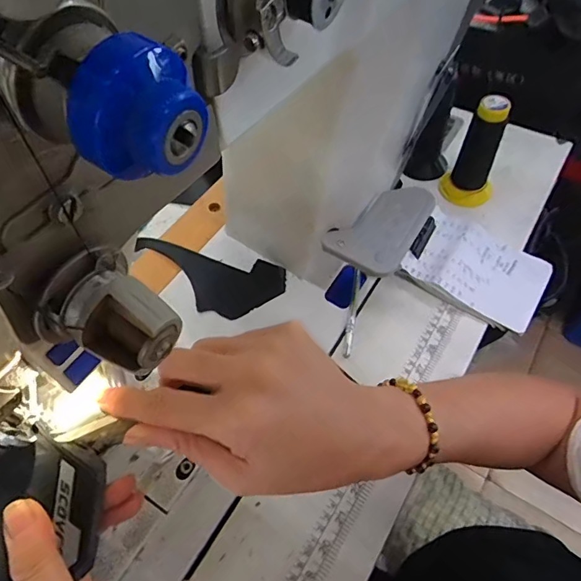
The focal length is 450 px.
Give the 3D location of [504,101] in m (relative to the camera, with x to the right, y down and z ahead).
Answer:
(0.225, -0.198, 0.476)

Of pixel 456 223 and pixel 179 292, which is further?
pixel 456 223

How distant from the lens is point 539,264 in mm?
513

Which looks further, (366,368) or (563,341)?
(563,341)

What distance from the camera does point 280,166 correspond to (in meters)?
0.387

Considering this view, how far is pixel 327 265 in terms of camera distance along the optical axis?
494 millimetres

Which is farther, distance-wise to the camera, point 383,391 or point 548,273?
point 548,273

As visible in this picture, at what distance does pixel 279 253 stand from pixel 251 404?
31.4cm

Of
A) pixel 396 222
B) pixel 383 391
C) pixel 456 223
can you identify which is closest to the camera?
pixel 383 391

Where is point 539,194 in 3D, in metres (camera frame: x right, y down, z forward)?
(0.318, -0.123, 0.577)

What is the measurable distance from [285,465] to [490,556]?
435 mm

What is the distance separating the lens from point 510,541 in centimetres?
52.0

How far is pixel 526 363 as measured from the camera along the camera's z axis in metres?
1.469

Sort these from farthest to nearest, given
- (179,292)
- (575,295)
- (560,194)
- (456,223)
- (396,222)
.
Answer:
(575,295), (560,194), (456,223), (179,292), (396,222)

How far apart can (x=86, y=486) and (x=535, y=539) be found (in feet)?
1.733

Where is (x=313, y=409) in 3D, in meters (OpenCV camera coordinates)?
(0.010, 0.055, 0.207)

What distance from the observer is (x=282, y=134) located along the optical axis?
0.352 meters

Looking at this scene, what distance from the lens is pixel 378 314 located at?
1.574ft

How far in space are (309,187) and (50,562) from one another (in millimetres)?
307

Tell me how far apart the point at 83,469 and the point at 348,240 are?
0.915ft

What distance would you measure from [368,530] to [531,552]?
0.879 ft

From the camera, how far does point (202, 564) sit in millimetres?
359

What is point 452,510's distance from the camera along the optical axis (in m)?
0.548
